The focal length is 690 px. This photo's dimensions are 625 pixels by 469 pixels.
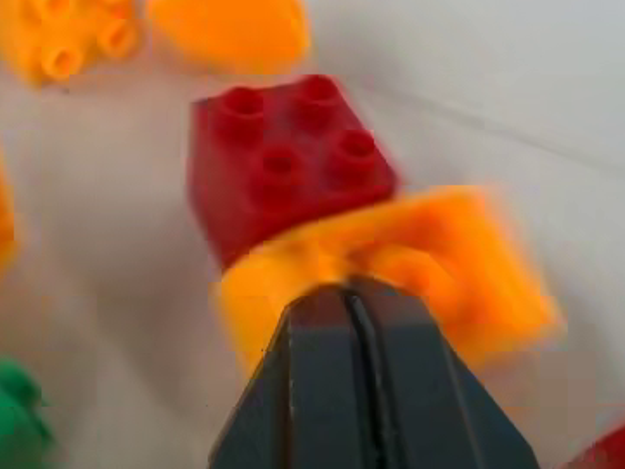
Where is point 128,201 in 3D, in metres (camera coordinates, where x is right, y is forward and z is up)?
(-0.038, 0.140, 0.007)

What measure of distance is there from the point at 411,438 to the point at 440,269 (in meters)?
0.06

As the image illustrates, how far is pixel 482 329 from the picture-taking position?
0.364 ft

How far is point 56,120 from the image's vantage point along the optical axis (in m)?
0.15

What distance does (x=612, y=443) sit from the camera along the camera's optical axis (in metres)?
0.10

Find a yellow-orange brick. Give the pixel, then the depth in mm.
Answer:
[431,270], 112 mm

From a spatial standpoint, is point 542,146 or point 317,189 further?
point 542,146

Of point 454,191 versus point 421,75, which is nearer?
point 454,191

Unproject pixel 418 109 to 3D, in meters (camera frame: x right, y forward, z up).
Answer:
(0.026, 0.170, 0.030)

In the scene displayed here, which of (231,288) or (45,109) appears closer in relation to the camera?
(231,288)

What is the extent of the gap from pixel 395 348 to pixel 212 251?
0.07m

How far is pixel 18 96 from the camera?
0.15 meters

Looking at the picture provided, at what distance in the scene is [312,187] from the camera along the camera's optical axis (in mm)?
116

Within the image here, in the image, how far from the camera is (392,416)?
63 mm

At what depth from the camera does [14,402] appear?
0.287 ft

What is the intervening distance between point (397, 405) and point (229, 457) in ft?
0.05

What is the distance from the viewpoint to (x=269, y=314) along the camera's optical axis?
0.330ft
